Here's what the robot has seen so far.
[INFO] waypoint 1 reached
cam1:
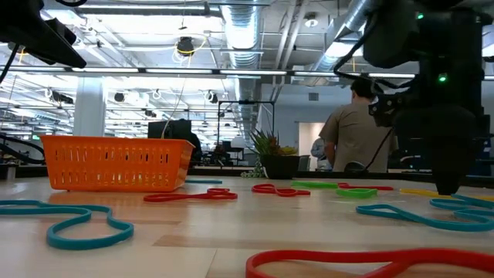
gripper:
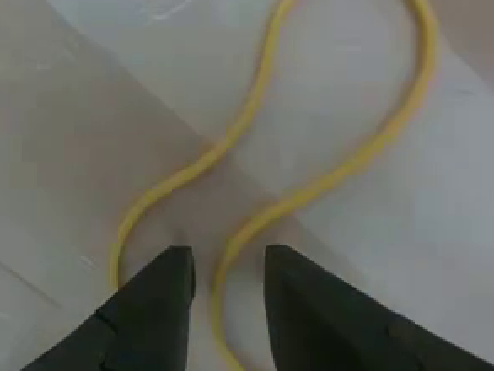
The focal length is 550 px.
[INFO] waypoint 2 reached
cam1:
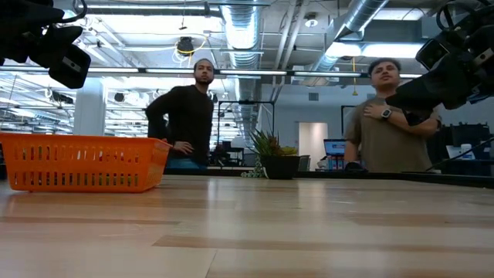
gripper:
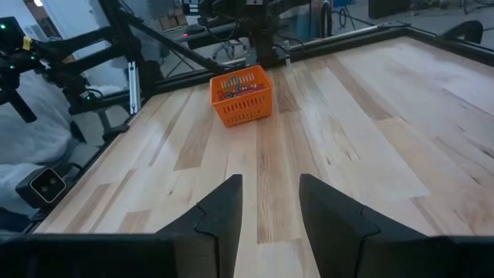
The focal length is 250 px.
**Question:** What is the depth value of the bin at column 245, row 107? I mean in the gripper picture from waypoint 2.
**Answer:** 436 mm

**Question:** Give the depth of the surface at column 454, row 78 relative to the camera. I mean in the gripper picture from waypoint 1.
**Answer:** 111 mm

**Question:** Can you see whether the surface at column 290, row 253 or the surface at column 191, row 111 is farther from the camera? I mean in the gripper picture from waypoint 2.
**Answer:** the surface at column 191, row 111

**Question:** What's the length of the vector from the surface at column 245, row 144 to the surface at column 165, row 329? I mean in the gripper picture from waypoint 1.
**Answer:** 45 mm

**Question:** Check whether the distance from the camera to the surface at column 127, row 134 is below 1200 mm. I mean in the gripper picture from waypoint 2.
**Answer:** yes

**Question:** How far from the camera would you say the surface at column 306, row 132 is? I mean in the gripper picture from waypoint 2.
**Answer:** 387 mm

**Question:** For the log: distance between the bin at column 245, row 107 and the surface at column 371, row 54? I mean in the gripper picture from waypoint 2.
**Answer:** 371 mm

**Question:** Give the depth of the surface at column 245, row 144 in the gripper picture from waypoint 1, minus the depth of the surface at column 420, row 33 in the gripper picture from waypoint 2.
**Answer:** -494 mm

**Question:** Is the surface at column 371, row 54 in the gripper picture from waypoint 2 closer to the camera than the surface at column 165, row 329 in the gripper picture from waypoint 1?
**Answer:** no

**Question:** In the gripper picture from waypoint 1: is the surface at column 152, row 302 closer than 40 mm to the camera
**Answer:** no

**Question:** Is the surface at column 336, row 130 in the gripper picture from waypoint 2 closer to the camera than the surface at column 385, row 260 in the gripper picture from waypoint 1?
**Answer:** no

